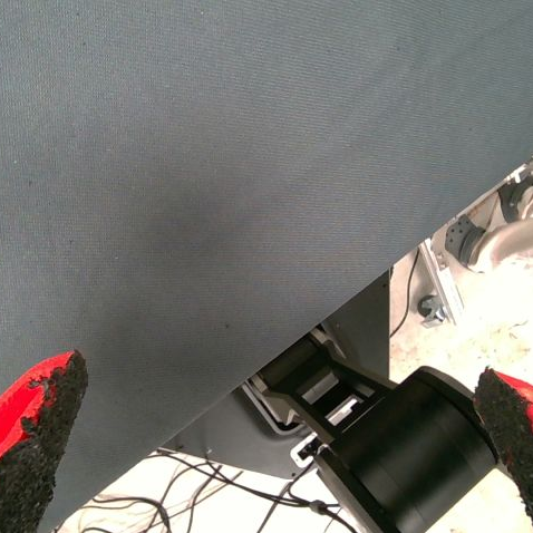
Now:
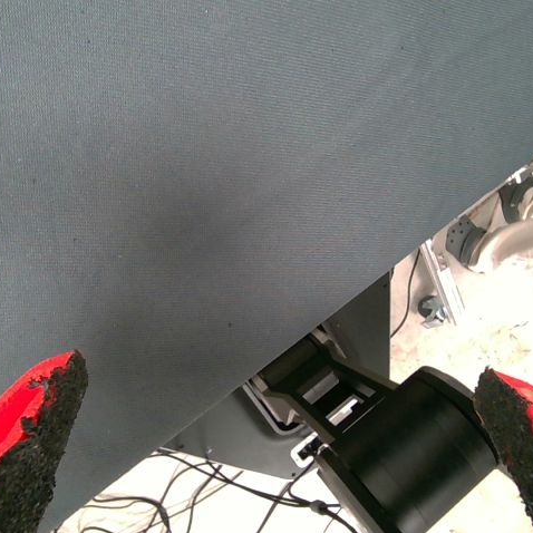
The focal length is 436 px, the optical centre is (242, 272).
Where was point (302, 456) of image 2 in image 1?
[302, 456]
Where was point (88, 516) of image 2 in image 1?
[88, 517]
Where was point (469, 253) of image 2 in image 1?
[469, 253]
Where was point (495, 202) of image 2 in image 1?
[494, 201]
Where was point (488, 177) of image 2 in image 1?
[487, 177]
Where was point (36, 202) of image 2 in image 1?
[32, 204]
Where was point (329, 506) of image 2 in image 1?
[329, 506]
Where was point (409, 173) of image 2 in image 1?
[406, 173]
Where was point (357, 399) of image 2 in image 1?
[356, 399]
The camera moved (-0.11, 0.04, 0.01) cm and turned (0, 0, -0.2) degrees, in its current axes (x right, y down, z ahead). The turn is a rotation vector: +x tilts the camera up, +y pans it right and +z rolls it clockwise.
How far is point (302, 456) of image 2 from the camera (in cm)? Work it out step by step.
Same point in image 1: (302, 456)
Lens distortion: small
Without the rotation = (302, 456) rotated by (0, 0, 0.2) degrees = (301, 456)
Disparity in x = 301 − 302 = -1 px, too small to triangulate
Depth by eye ≈ 89.7 cm
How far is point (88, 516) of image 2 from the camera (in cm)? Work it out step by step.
Same point in image 1: (88, 517)
Lens distortion: small
Without the rotation = (88, 517) rotated by (0, 0, 0.2) degrees = (87, 516)
Disparity in x = 87 − 88 = -1 px, too small to triangulate
Depth by eye ≈ 108.5 cm
